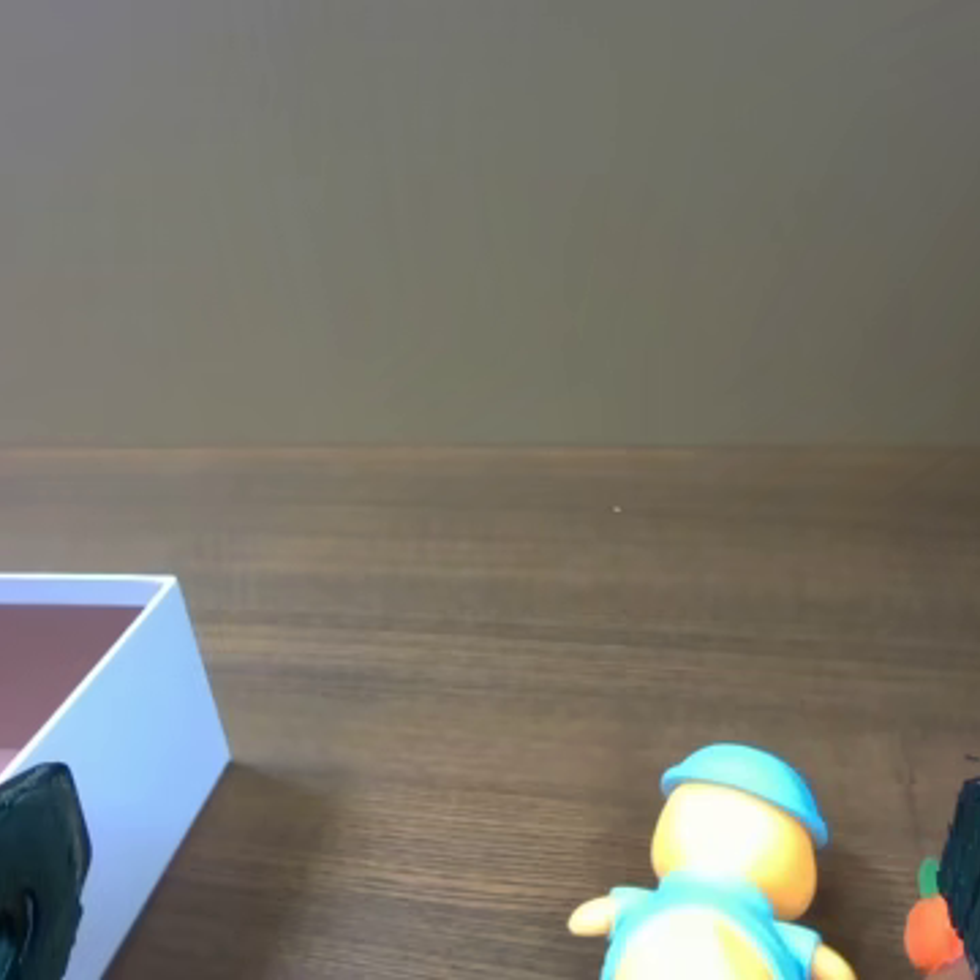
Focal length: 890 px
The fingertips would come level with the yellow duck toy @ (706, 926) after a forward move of 0.092 meters.
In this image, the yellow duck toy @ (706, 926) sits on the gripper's right.
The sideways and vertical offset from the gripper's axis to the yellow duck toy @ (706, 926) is 0.046 meters to the right and 0.132 meters down.
